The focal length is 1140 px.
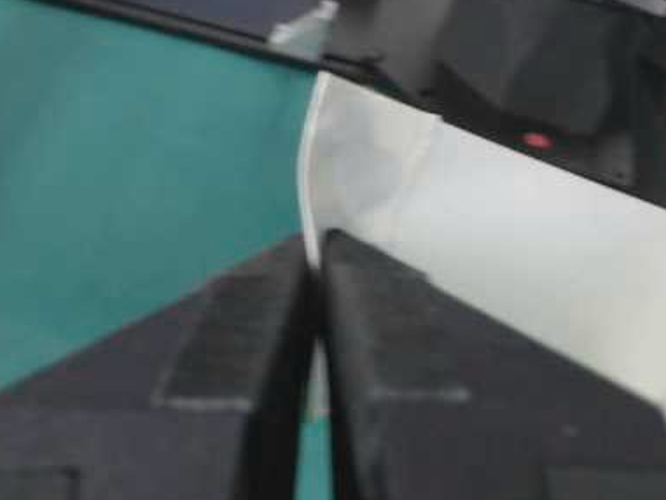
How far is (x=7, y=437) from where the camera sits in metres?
0.07

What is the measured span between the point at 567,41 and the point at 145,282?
0.25 m

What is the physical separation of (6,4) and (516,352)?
598mm

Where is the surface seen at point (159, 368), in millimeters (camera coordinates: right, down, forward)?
(-14, 9, 89)

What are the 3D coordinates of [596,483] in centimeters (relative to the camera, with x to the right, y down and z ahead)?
(1.7, 1.5, 7.2)

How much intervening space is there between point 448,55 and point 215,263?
0.23m

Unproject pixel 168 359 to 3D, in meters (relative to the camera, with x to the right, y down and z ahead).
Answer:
(-0.013, 0.009, 0.092)

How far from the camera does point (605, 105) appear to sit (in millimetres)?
585

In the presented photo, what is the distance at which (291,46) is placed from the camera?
653mm

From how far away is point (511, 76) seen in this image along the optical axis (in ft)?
1.97

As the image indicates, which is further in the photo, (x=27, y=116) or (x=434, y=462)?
(x=27, y=116)

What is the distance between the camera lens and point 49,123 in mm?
557

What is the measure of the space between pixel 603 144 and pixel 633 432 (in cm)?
53.5

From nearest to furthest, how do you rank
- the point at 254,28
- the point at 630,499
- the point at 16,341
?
the point at 630,499 → the point at 16,341 → the point at 254,28

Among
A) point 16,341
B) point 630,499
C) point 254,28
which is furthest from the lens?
point 254,28

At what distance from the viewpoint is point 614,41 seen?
0.56 meters

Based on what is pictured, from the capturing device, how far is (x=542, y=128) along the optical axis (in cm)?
60.4

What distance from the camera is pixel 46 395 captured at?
0.267ft

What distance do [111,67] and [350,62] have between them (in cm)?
13.8

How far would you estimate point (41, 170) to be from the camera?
0.53 metres

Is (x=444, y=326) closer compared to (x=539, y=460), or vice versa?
(x=539, y=460)

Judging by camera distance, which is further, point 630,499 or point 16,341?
point 16,341
